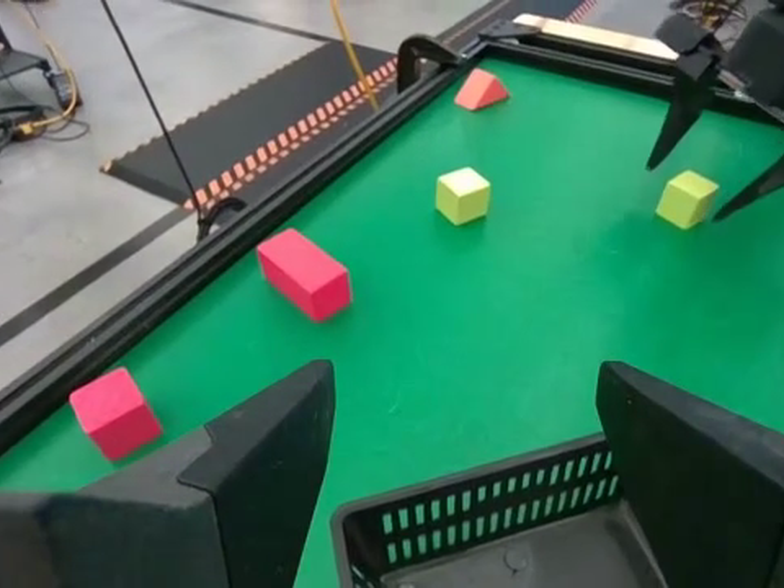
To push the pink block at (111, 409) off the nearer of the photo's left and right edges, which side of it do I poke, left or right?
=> Right.
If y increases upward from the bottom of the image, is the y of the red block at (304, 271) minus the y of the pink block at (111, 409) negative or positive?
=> Positive.
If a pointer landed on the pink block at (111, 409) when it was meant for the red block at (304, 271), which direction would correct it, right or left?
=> Right.
